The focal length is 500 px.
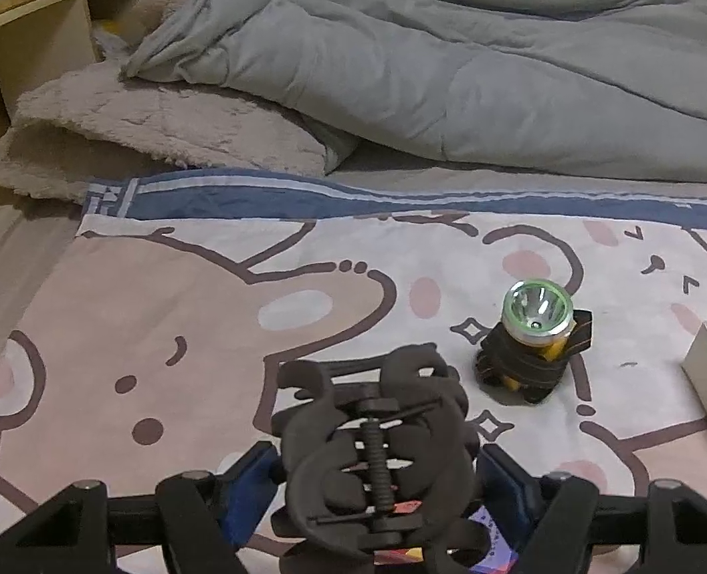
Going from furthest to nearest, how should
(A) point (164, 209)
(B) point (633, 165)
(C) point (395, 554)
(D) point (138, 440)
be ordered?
1. (B) point (633, 165)
2. (A) point (164, 209)
3. (D) point (138, 440)
4. (C) point (395, 554)

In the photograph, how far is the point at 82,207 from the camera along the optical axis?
1.953 ft

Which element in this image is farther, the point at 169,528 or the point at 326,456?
the point at 326,456

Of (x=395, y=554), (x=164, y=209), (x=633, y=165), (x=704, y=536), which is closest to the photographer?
(x=704, y=536)

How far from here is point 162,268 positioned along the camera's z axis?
470 mm

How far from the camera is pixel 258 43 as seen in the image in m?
0.54

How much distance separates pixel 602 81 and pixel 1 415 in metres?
0.83

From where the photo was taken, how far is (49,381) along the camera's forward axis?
348 millimetres

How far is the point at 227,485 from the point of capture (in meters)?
0.10

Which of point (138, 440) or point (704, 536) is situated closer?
point (704, 536)

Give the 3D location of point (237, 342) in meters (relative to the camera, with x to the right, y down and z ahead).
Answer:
(-0.098, 0.046, 0.411)

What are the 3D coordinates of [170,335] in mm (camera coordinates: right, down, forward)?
(-159, 40, 412)

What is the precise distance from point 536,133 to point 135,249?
51.6cm

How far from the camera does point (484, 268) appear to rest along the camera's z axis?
0.46 metres

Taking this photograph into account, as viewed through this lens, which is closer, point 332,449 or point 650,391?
point 332,449

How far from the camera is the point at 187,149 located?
535mm

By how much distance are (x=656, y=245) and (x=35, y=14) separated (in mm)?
1054

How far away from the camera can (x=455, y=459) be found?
12.5 centimetres

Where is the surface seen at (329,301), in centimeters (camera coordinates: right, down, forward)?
(-2.1, 1.2, 44.4)

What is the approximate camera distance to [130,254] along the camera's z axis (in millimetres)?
479

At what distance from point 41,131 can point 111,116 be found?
0.468 feet

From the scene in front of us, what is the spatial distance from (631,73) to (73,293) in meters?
0.79

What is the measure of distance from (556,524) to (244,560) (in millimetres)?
245
